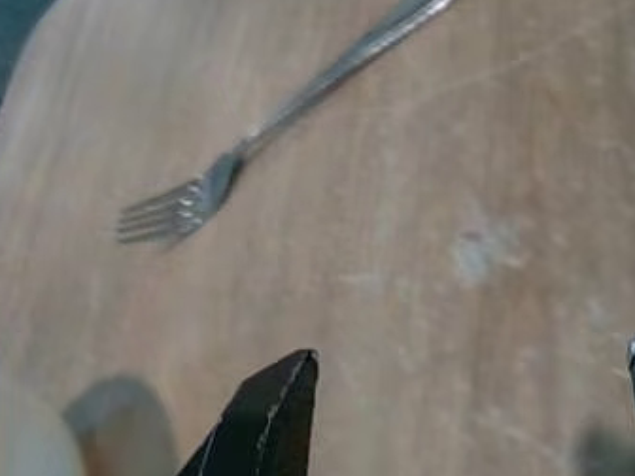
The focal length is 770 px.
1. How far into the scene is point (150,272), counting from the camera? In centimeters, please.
30.5 cm.
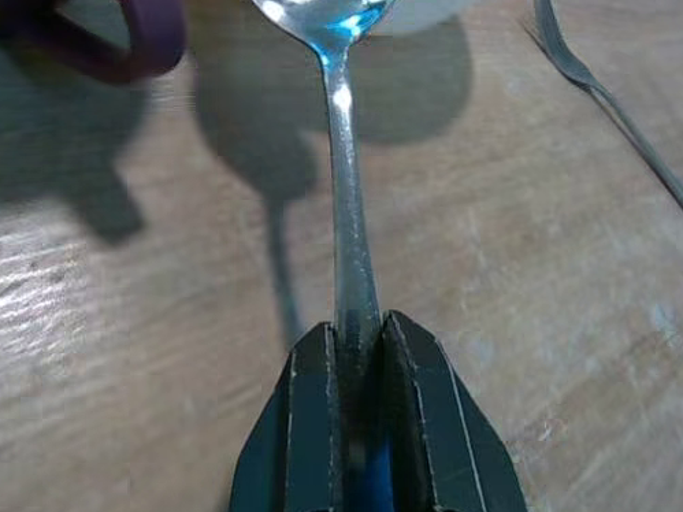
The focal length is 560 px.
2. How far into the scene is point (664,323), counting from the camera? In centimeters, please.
25.7 cm.
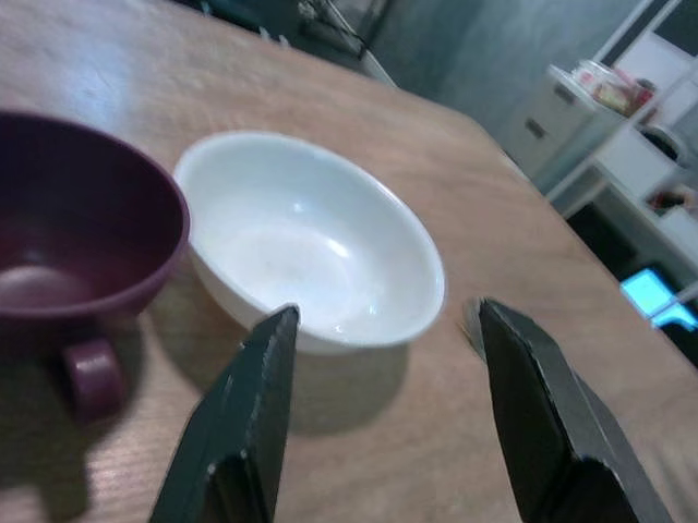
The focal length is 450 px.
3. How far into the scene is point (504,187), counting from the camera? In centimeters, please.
56.9 cm.
